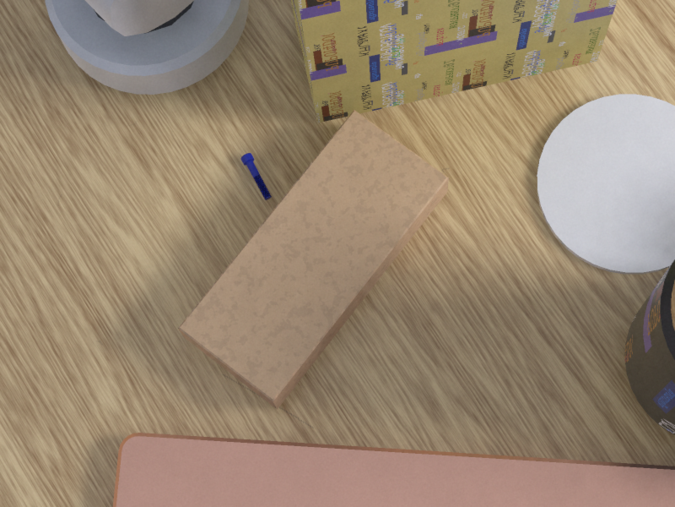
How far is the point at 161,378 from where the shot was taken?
2.507ft

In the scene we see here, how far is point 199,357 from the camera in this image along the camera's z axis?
76.6 cm

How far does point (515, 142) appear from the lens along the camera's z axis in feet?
2.58

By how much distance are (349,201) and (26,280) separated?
0.17 m

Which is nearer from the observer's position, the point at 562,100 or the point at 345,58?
the point at 345,58

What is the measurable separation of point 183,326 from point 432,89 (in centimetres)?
17.7

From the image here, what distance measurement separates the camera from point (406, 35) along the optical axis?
2.316ft

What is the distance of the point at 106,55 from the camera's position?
771 millimetres

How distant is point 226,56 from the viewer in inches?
31.44

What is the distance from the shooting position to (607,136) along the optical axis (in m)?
0.78

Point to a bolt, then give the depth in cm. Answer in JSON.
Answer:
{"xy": [256, 175], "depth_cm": 78.3}

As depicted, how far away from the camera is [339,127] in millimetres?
793

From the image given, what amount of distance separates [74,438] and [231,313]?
0.10 meters

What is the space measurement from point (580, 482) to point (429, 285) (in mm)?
124

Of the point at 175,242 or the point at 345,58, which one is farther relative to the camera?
the point at 175,242

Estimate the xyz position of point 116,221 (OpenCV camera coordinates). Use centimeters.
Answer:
(-11.4, -1.6, 78.5)

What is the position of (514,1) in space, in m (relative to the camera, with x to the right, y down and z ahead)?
(0.081, -0.115, 0.694)
